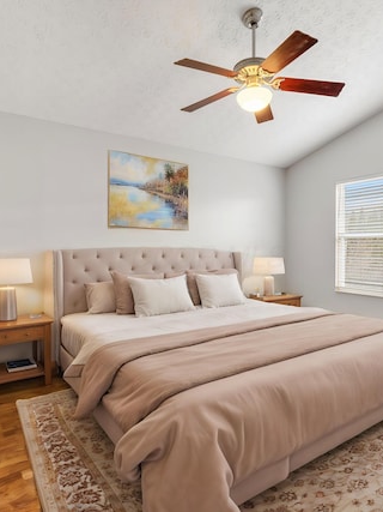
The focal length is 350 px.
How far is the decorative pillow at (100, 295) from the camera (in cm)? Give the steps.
Edges: (100, 281), (100, 313)
Real size ≈ 30.5 cm
Size in pixels = 313 − 281 = 32 px
Depth = focal length × real size ÷ size in pixels = 350 × 30.5 ÷ 32 = 333.6 cm
